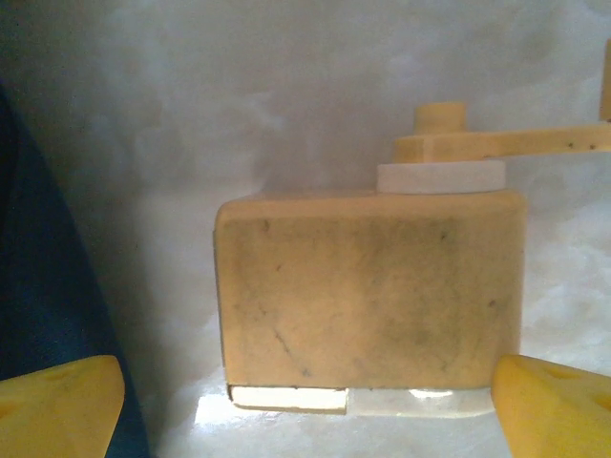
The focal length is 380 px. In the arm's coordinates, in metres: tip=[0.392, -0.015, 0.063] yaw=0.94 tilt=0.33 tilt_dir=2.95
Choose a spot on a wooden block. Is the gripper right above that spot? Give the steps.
Wooden block: at (368, 297)
Spot straight below the gripper: (311, 363)
Gap right in the image ≈ 0.014 m
Gap up in the image ≈ 0.019 m
Image right, in the arm's axes = (cos(yaw), sin(yaw)) = (cos(0.94), sin(0.94)) = (0.590, 0.808)
Image up, in the arm's axes = (-sin(yaw), cos(yaw)) = (-0.808, 0.590)
Move = gap right * image right + gap up * image up = 0.014 * (0.590, 0.808) + 0.019 * (-0.808, 0.590) = (-0.007, 0.023) m
New position = tip + move = (0.392, -0.015) + (-0.007, 0.023) = (0.385, 0.008) m
Distance to move = sqrt((-0.007)^2 + 0.023^2) = 0.024 m
Lined up (within 0.02 m)? 0.024 >= 0.02, so no
